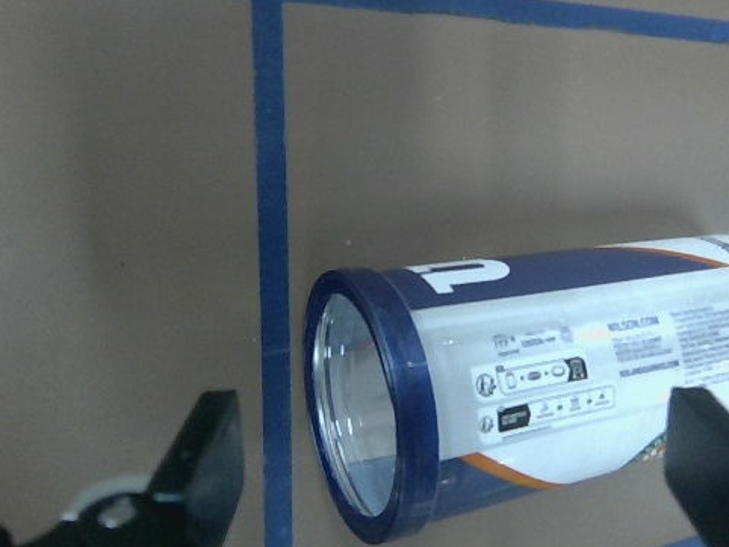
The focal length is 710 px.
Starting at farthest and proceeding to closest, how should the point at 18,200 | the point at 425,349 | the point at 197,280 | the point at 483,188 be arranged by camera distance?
1. the point at 483,188
2. the point at 197,280
3. the point at 18,200
4. the point at 425,349

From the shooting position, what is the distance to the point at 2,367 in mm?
204

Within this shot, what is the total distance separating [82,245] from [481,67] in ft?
0.47

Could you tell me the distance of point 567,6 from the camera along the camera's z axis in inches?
10.03

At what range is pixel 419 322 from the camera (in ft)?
0.59

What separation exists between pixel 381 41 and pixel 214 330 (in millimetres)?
108

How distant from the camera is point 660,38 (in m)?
0.28

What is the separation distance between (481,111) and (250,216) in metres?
0.09

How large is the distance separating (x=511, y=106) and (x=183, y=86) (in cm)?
11.6

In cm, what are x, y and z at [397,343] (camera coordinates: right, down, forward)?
(0.8, 1.7, 17.4)

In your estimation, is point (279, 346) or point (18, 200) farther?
point (279, 346)

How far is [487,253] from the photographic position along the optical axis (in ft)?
0.85

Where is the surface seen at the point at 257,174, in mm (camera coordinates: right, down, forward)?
(-33, -31, 222)

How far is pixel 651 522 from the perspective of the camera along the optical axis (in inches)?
12.46

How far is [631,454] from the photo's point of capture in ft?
0.68

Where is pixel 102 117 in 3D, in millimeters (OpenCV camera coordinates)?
(-74, -44, 202)

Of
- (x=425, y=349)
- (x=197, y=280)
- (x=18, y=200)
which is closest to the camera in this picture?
(x=425, y=349)

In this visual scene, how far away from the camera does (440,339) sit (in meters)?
0.18

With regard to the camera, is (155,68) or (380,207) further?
(380,207)

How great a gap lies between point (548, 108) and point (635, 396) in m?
0.12

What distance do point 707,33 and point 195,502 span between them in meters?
0.27

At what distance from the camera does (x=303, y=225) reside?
23.0 cm
